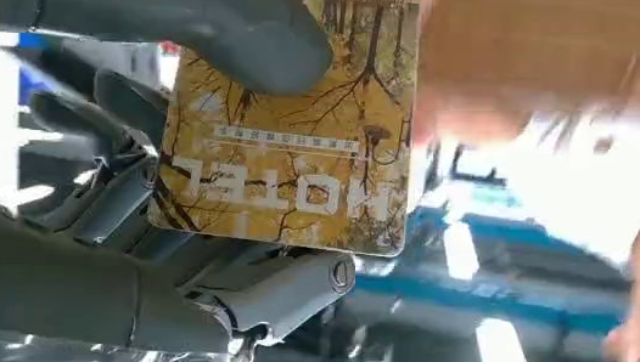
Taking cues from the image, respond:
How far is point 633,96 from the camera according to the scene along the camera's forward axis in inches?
8.36

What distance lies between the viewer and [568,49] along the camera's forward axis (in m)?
0.201

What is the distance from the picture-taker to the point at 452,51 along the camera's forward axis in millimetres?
208

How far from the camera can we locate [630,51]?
0.194 meters

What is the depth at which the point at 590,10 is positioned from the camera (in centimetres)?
17.4

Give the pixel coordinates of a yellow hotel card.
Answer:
[299, 123]
